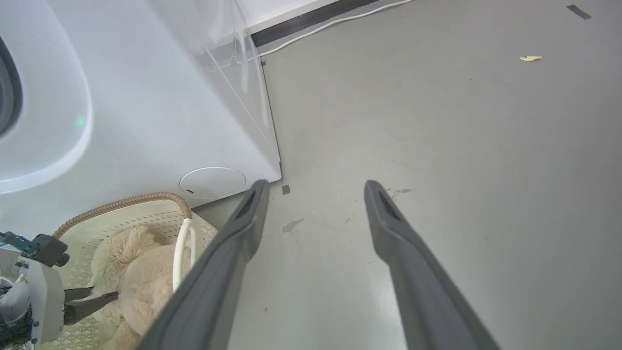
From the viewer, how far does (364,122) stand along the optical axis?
54.2 cm

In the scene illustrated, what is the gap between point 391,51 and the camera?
62.5 cm

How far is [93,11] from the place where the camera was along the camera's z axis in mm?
187

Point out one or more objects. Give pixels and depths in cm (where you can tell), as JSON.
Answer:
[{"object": "white cable", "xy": [330, 24]}, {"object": "washing machine", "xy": [144, 97], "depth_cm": 26.3}]

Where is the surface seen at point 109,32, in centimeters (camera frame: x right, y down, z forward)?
(-18.0, -12.8, 20.2)

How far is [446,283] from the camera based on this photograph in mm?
66

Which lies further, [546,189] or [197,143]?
[546,189]

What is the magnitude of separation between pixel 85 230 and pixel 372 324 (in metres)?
0.517

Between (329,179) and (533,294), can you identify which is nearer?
(533,294)

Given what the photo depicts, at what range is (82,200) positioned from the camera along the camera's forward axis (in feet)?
1.267

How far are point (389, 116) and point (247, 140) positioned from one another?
33.0 centimetres

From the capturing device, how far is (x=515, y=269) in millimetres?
349

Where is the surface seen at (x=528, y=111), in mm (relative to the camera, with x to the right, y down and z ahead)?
(430, -127, 461)

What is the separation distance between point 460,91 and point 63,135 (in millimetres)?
703

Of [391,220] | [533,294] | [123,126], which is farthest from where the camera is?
[533,294]

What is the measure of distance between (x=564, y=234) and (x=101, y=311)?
2.383 ft

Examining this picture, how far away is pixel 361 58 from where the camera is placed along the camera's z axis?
25.19 inches

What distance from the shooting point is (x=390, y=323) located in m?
0.357
